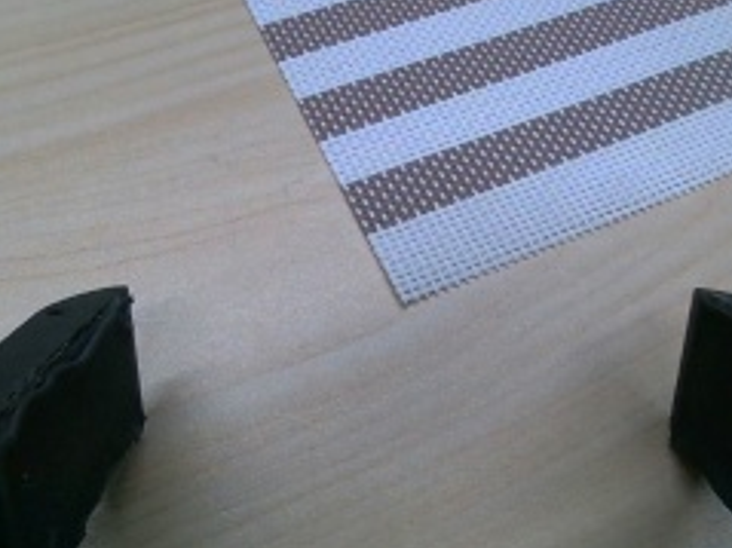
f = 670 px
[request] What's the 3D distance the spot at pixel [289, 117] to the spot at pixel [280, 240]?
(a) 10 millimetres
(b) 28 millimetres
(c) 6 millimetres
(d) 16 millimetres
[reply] (b) 28 millimetres
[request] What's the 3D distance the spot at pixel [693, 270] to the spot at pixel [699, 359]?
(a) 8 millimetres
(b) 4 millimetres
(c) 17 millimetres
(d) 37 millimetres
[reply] (d) 37 millimetres
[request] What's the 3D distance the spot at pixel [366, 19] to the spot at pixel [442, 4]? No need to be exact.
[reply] 17 millimetres.
